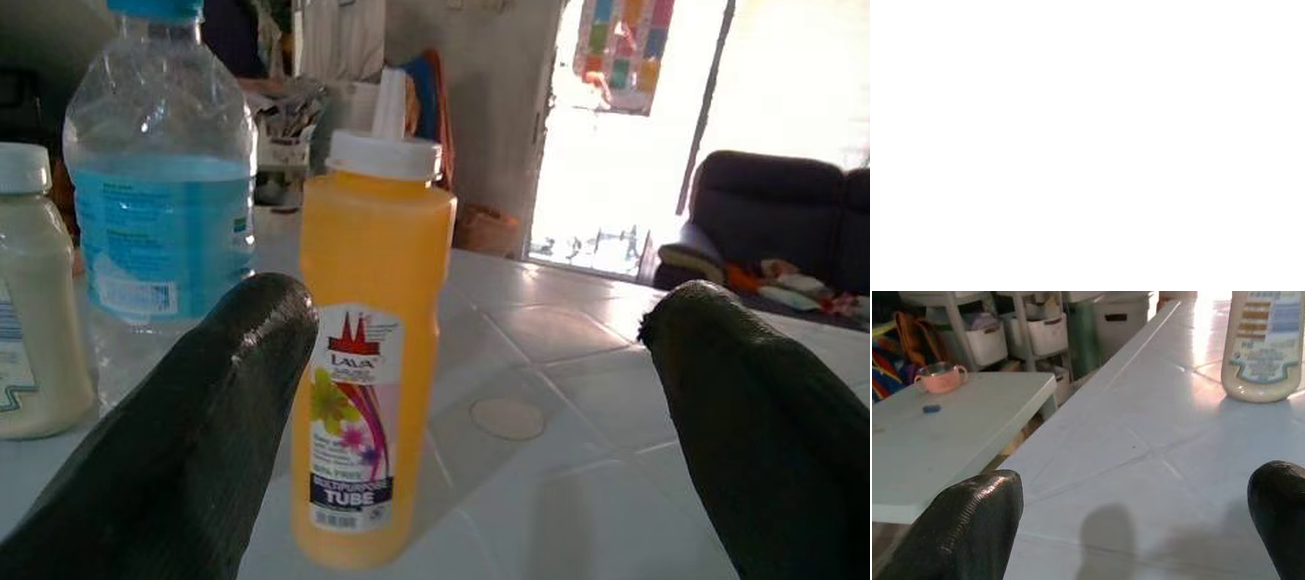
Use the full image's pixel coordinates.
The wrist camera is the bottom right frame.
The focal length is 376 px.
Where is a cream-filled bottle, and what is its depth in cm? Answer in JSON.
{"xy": [1268, 324], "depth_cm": 26.9}
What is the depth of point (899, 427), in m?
0.95
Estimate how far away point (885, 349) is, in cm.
130.8
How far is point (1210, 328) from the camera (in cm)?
54.0
